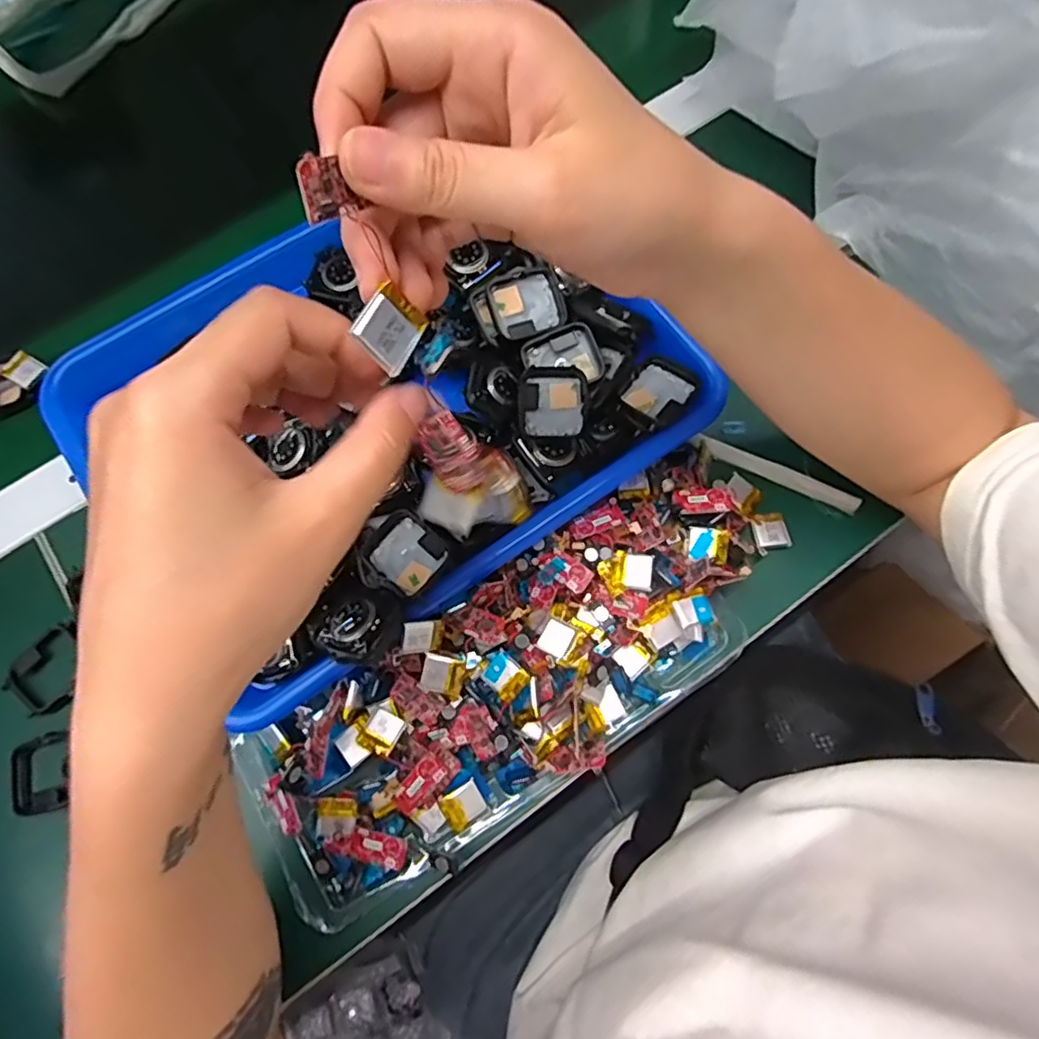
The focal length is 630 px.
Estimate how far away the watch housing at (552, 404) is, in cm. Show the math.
Edges: (552, 367), (552, 439)
Physical size: about 3.9 cm
Size in pixels = 439 - 367 = 72 px
Depth = focal length * physical size / size in pixels = 630 * 3.9 / 72 = 34.1 cm
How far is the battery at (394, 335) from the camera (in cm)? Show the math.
Edges: (364, 305), (413, 354)
Physical size: about 2.0 cm
Size in pixels = sqrt((413 - 364)^2 + (354 - 305)^2) = 69 px
Depth = focal length * physical size / size in pixels = 630 * 2.0 / 69 = 18.3 cm
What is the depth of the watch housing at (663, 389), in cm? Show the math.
Edges: (678, 366), (637, 422)
Physical size: about 3.8 cm
Size in pixels = sqrt((678 - 637)^2 + (422 - 366)^2) = 69 px
Depth = focal length * physical size / size in pixels = 630 * 3.8 / 69 = 34.7 cm
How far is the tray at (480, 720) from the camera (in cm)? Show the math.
Edges: (276, 851), (785, 517)
Physical size: about 31.6 cm
Size in pixels = sqrt((785 - 276)^2 + (851 - 517)^2) = 609 px
Depth = focal length * physical size / size in pixels = 630 * 31.6 / 609 = 32.7 cm
